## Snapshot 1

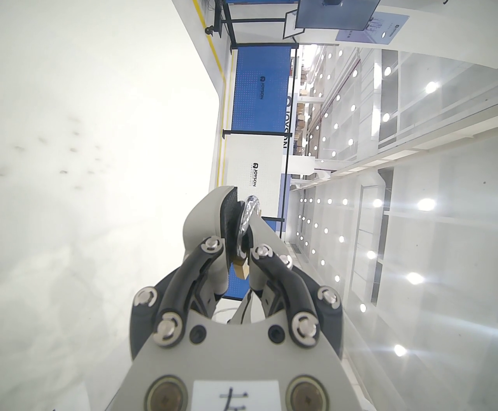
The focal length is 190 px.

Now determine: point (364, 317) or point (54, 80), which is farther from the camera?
point (364, 317)
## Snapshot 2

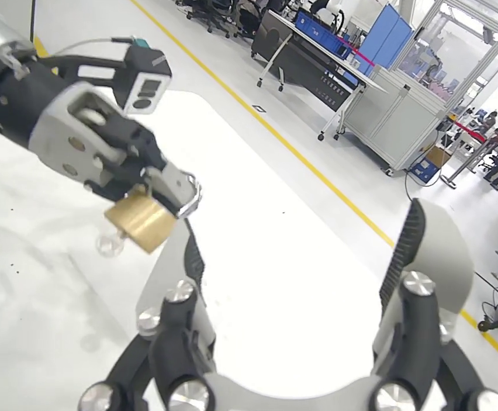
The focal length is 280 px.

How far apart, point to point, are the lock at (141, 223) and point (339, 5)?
about 4.46 m
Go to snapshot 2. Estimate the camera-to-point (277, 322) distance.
about 0.36 m
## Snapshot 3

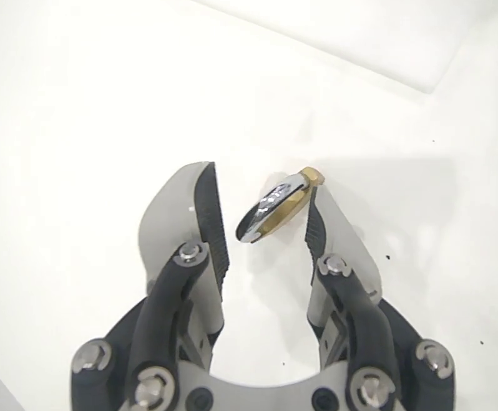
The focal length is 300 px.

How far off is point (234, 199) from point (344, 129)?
about 0.08 m
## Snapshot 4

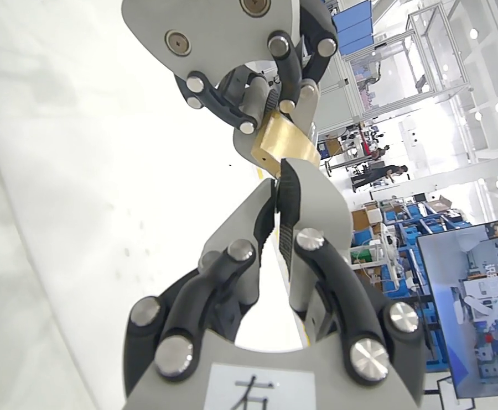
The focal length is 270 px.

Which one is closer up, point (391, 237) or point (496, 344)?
point (496, 344)
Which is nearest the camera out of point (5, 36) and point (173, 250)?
point (5, 36)
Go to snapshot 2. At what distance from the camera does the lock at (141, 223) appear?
about 0.23 m
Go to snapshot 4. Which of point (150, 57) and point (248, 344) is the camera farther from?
point (248, 344)
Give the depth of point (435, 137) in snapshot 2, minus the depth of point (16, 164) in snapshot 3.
2.67 m
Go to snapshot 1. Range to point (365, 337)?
about 5.11 m
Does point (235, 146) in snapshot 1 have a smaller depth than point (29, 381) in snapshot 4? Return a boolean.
false
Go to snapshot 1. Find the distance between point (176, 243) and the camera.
about 0.47 m
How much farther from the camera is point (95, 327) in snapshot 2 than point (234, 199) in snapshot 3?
0.10 m
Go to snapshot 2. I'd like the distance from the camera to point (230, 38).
about 4.47 m
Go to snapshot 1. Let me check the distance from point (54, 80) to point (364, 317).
about 7.24 m
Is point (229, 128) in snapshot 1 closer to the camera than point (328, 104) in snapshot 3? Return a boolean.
false
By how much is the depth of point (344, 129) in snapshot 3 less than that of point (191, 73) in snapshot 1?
0.25 m
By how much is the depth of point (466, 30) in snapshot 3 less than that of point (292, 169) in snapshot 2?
2.11 m
